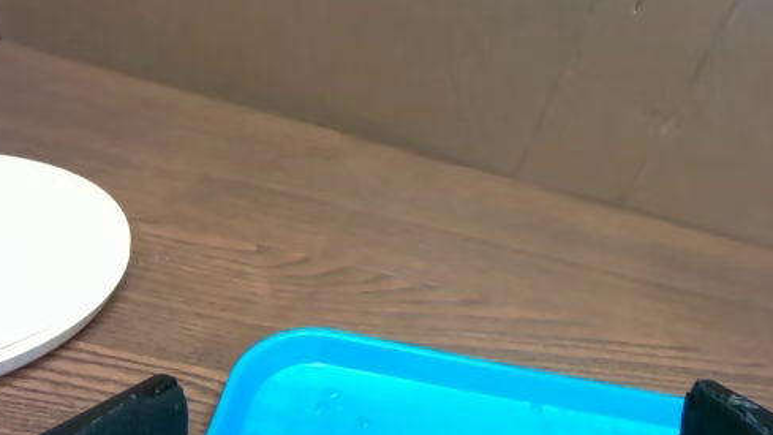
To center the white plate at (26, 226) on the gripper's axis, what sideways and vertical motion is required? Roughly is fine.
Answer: left 25 cm, down 7 cm
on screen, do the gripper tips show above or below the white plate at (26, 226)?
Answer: below
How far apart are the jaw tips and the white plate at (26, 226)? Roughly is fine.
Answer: approx 34 cm
